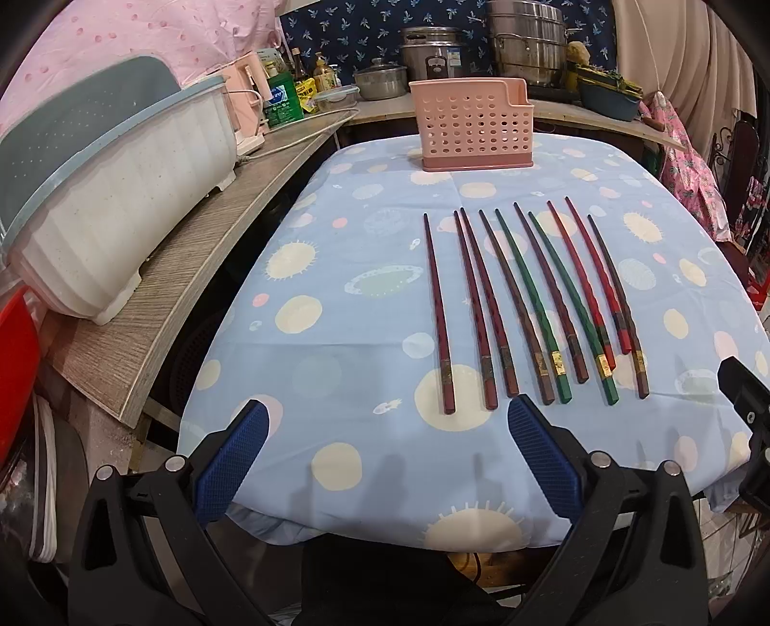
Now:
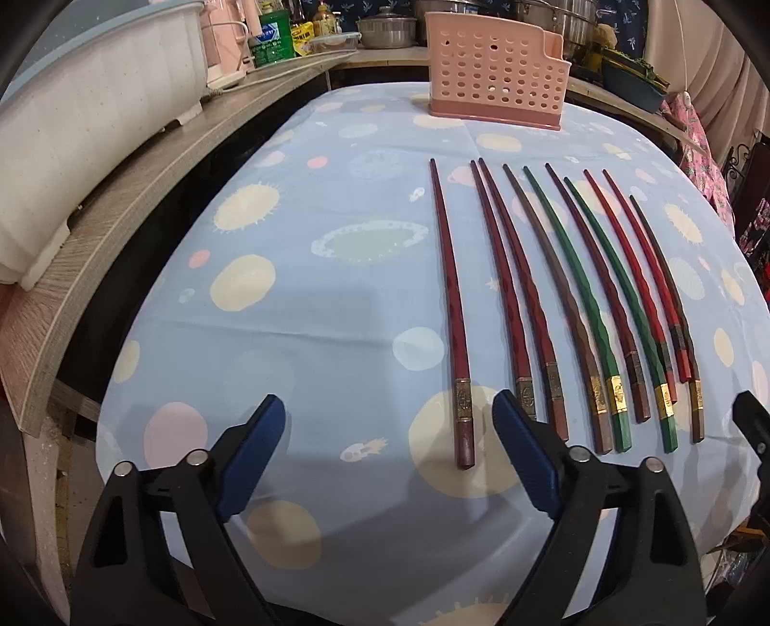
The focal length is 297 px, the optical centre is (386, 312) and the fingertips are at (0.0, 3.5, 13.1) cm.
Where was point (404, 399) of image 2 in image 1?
[410, 376]
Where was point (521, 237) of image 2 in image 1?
[487, 266]
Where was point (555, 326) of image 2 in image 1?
[509, 323]
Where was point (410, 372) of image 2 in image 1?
[414, 360]
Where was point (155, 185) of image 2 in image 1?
[221, 246]
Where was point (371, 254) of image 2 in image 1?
[385, 290]
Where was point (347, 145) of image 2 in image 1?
[360, 206]
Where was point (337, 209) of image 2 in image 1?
[358, 259]
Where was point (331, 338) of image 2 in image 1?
[363, 344]
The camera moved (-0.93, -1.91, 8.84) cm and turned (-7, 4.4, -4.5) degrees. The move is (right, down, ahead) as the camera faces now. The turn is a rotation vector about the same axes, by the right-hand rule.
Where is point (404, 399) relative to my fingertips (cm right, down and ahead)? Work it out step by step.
In image 1: (410, 376)
Lens distortion: small
Without the rotation = (410, 376) rotated by (7, -4.4, 4.5) degrees = (383, 339)
Parallax in y = 339 - 399 = -60 px
Pixels from centre = 339 - 312 = 27 px
Depth = (focal length × move down - pixels from centre × move ahead) / parallax = (297 × (-1.91) - 27 × 8.84) / (-60) = (-567.27 - 238.68) / (-60) = -805.95 / (-60) = 13.4 cm
Right of the camera ≈ 0.9 cm
Down from the camera ≈ 4.1 cm
From the fingertips = (right, down, depth) - fingertips = (0.9, 4.1, 13.4) - (0.0, 3.5, 13.1) = (0.9, 0.6, 0.3) cm
Between the fingers? yes
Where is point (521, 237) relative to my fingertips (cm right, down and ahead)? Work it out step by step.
In image 1: (487, 266)
Lens distortion: too large to triangulate
Estimated depth ≈ 18.0 cm
Right of the camera ≈ 9.1 cm
Down from the camera ≈ -5.0 cm
From the fingertips = (right, down, depth) - fingertips = (9.1, -5.0, 18.0) - (0.0, 3.5, 13.1) = (9.1, -8.5, 4.9) cm
Between the fingers? no
